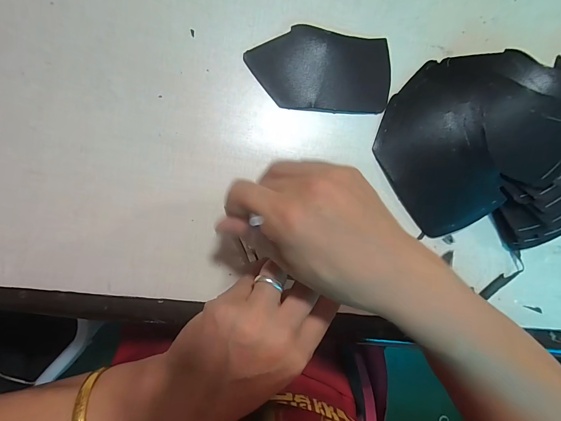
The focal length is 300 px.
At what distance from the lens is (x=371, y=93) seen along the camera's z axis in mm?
280

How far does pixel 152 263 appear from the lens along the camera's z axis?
9.81 inches

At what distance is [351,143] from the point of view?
27.7 centimetres

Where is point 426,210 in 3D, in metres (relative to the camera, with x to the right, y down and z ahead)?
(0.134, 0.000, 0.274)

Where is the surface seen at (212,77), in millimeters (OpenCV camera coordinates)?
(-60, -117, 263)

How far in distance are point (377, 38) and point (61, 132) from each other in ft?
0.958

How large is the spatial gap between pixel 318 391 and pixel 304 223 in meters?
0.256

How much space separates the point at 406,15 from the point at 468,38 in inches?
2.60

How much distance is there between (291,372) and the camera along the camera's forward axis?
191 mm

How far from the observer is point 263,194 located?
0.171 meters

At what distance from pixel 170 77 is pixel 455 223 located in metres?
0.284

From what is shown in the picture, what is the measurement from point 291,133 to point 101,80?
0.166 meters

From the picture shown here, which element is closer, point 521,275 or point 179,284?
point 179,284

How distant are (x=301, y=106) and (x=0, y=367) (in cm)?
79.0

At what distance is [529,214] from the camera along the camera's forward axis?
0.267 m

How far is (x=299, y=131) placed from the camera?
0.270 meters

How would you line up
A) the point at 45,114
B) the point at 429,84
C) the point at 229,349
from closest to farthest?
the point at 229,349, the point at 45,114, the point at 429,84

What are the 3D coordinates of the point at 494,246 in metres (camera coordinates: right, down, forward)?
(0.205, 0.035, 0.286)

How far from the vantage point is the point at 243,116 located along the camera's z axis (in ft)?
0.866

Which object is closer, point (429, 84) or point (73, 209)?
point (73, 209)

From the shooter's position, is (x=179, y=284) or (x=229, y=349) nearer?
(x=229, y=349)

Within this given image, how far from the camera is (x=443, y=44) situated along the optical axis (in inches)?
11.45

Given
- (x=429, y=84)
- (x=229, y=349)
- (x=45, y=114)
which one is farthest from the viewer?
(x=429, y=84)
